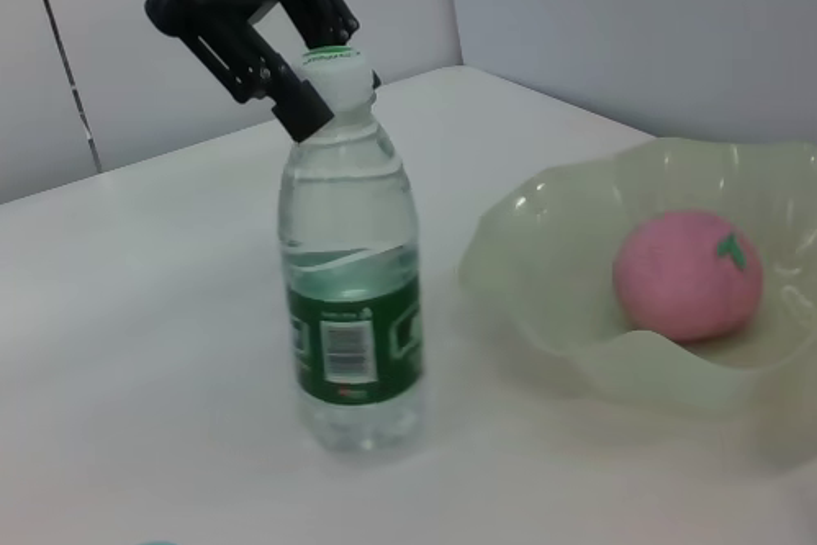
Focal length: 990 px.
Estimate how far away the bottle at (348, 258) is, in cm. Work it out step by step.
Physical size: about 18.7 cm
Edge pixels: (340, 47), (357, 452)
Size in pixels = sqrt((357 - 340)^2 + (452 - 47)^2) = 405 px
Depth = focal length * physical size / size in pixels = 990 * 18.7 / 405 = 45.7 cm
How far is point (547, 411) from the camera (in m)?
0.462
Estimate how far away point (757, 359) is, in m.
0.462
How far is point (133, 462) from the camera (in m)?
0.487
